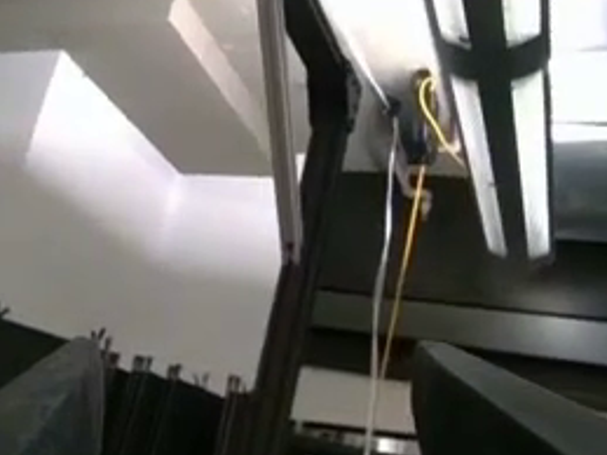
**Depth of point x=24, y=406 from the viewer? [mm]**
Depth: 79 millimetres.

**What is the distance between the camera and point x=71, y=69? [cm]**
Maybe 346.6 centimetres.

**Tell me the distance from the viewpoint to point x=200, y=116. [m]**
3.615 metres or so.

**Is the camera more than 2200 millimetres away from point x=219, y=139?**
Yep.

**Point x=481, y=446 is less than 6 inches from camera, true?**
Yep.

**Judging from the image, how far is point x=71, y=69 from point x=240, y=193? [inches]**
I'd say 42.0 inches.

